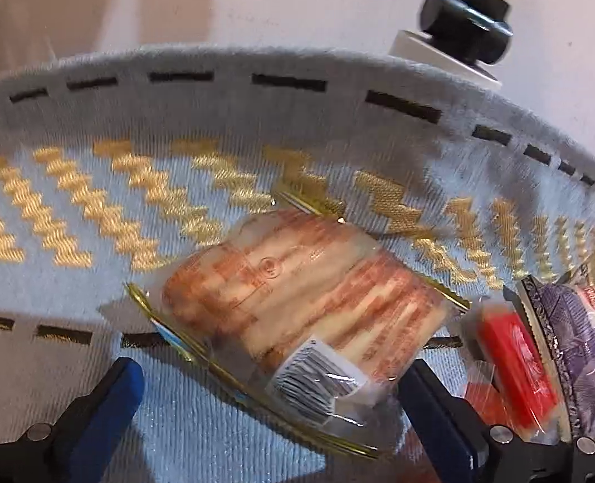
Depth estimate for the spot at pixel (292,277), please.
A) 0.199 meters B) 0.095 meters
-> B
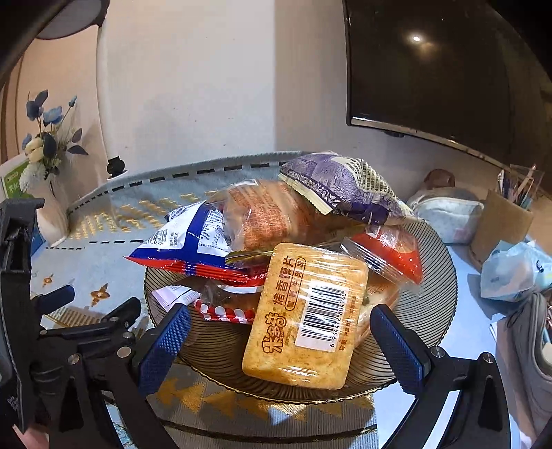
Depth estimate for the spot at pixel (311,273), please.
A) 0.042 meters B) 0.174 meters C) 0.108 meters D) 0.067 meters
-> C
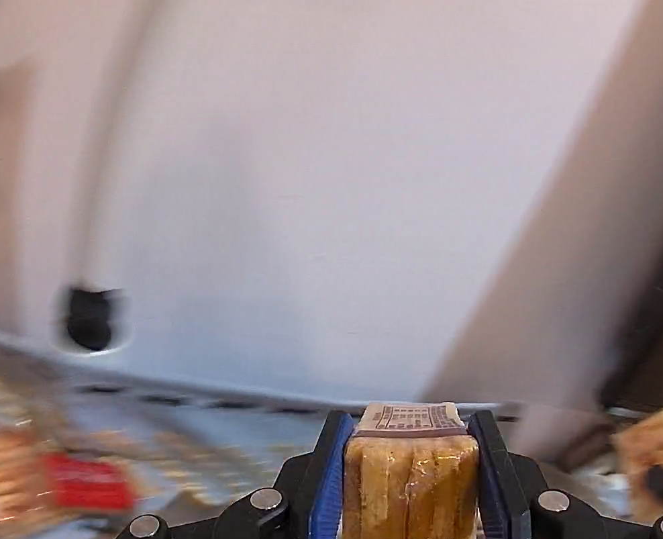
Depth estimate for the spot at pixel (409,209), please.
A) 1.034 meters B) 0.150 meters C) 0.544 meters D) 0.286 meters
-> D
